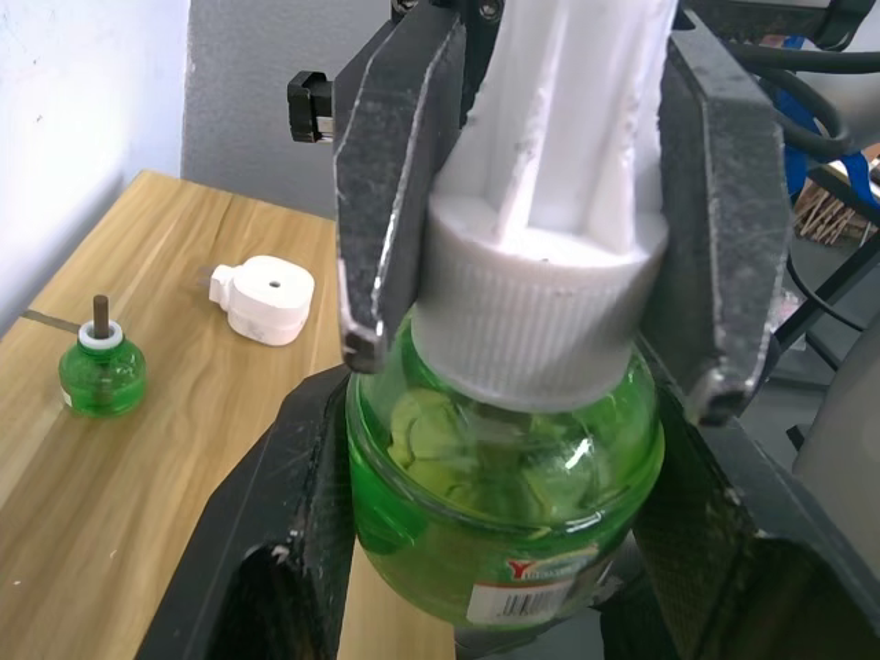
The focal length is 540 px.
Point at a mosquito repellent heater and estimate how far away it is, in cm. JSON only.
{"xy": [261, 300], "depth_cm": 37.8}
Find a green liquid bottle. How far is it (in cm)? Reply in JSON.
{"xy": [503, 475], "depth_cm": 6.2}
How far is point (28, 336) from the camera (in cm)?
33.7
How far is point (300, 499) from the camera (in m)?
0.06
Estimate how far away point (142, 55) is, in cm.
46.2
